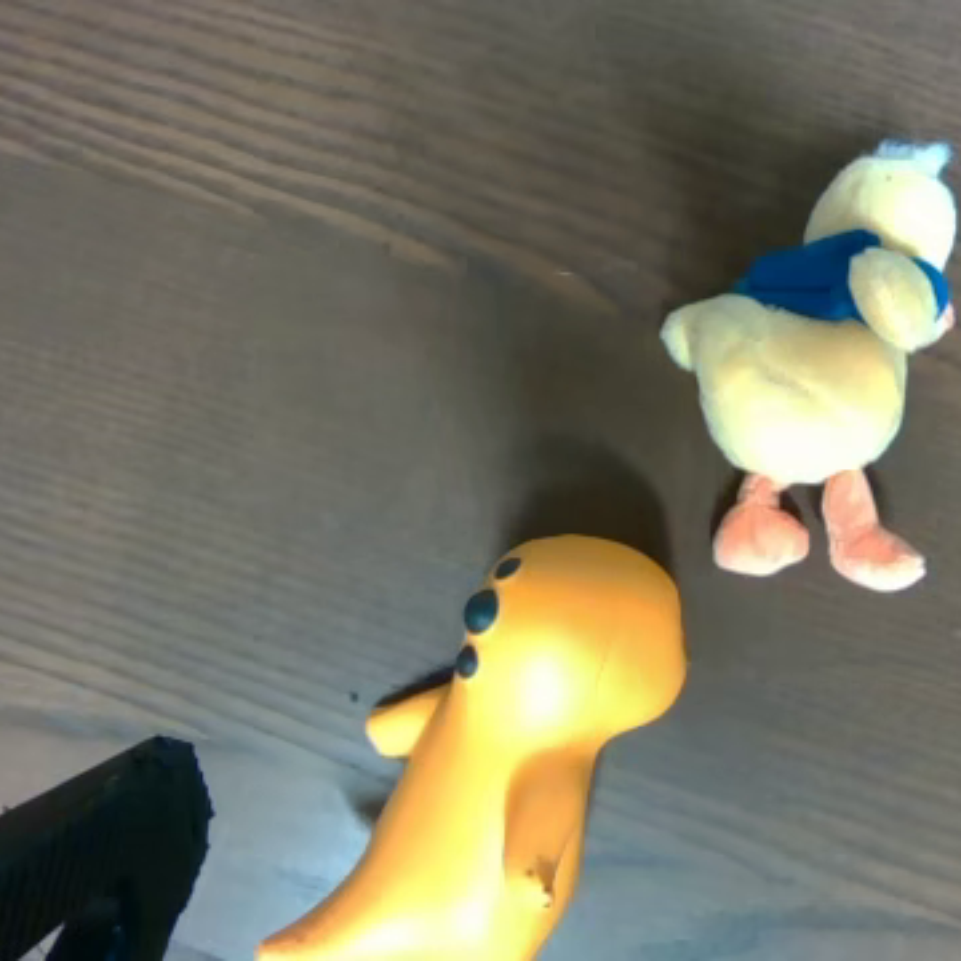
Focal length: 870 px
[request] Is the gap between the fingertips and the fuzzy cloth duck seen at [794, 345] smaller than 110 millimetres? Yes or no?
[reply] no
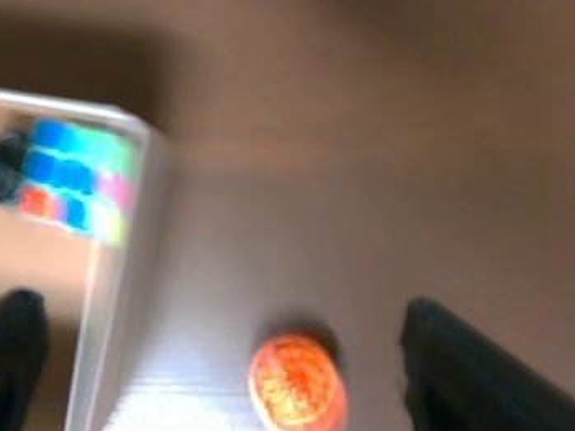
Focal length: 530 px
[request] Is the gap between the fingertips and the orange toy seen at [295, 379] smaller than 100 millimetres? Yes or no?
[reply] no
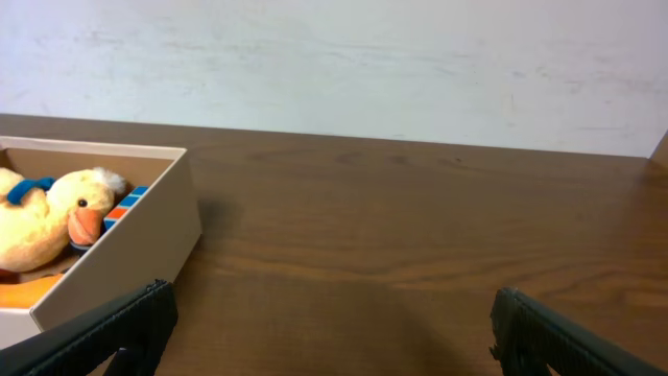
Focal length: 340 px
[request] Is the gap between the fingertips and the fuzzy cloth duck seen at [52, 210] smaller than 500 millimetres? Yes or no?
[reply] yes
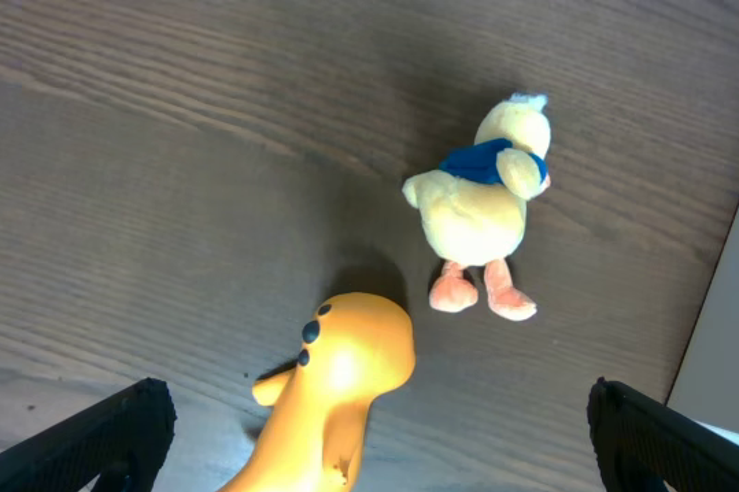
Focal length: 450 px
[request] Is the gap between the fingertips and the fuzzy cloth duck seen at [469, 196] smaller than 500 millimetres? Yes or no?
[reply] yes
